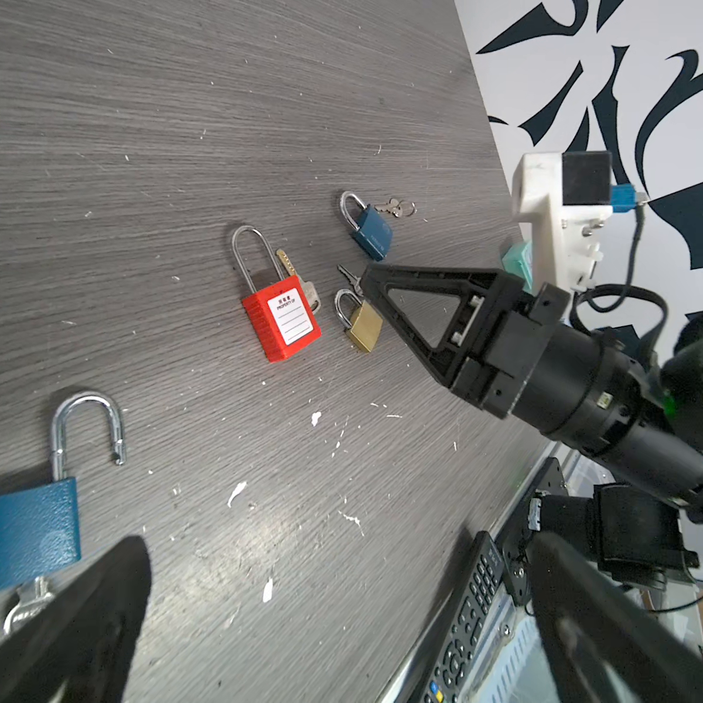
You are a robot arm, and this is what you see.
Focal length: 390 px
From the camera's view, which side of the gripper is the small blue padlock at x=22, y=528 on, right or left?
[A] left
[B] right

A

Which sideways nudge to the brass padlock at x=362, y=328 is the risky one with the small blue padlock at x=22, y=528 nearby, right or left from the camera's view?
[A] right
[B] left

B

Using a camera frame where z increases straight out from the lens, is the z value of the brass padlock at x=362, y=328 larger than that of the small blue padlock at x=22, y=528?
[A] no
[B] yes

B

